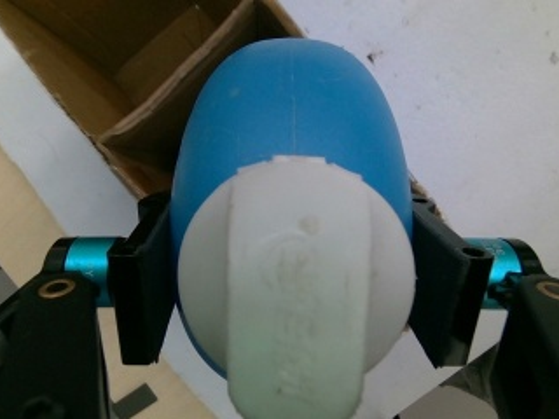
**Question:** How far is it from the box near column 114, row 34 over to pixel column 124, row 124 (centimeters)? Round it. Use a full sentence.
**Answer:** Going straight from the box near column 114, row 34 to pixel column 124, row 124 covers 16 centimetres.

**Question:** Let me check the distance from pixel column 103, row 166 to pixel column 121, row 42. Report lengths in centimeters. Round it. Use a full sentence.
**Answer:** The distance separating pixel column 103, row 166 and pixel column 121, row 42 is roughly 11 centimetres.

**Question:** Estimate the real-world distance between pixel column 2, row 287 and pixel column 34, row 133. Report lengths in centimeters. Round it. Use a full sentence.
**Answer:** As the crow flies, pixel column 2, row 287 to pixel column 34, row 133 is 100 centimetres.

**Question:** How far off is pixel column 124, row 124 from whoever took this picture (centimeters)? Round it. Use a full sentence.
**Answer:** Measured from the camera, pixel column 124, row 124 is 16 centimetres away.

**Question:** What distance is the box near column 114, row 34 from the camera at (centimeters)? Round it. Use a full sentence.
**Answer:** The z-distance from the camera to the box near column 114, row 34 is 27 centimetres.

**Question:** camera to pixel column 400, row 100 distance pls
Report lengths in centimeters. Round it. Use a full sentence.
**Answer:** The distance from the camera to pixel column 400, row 100 is 32 centimetres.

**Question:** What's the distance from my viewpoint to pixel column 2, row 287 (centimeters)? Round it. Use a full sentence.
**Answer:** In this image, the depth of pixel column 2, row 287 is roughly 106 centimetres.

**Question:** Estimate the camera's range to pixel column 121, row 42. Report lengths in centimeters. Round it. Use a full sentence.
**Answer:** The distance from the camera to pixel column 121, row 42 is 29 centimetres.

